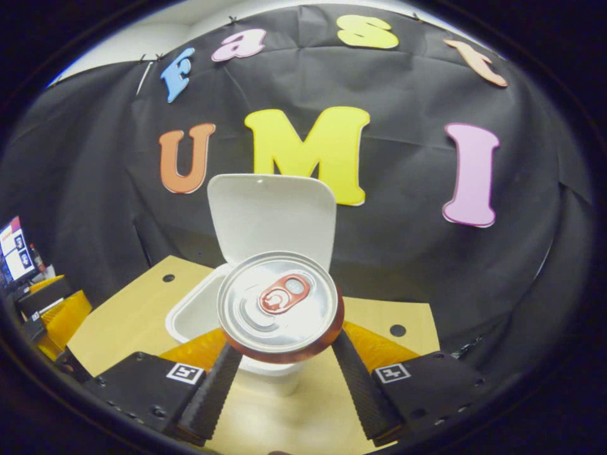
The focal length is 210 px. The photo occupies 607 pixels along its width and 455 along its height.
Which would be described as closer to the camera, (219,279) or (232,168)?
(219,279)

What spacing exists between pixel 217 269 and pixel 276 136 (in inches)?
16.01

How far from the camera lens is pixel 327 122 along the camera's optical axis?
444 mm

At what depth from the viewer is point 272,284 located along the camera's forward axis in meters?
0.100

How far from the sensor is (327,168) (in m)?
0.486

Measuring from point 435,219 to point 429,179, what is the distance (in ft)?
0.375

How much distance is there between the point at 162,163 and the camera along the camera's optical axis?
2.077 feet

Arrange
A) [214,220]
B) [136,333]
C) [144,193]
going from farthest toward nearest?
[144,193], [136,333], [214,220]

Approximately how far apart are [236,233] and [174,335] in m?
0.195

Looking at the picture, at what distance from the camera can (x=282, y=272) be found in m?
0.106

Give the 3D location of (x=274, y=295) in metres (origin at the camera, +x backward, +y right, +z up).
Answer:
(-0.097, -0.015, -0.039)

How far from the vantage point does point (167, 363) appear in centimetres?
5.5

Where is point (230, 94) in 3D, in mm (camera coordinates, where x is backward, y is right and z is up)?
(-480, -222, 489)

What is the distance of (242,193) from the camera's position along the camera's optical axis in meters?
0.260

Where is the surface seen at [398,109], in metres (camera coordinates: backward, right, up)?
(-0.379, 0.243, 0.336)

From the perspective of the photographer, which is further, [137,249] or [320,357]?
[137,249]

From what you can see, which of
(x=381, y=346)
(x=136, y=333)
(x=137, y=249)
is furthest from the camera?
(x=137, y=249)

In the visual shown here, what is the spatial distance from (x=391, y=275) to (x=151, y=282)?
2.743 feet

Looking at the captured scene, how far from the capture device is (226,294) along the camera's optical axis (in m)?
0.098

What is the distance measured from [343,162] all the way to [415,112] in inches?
10.09

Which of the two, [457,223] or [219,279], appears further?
[457,223]

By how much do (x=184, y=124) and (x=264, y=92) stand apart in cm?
34.5

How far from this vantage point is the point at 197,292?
0.870 ft
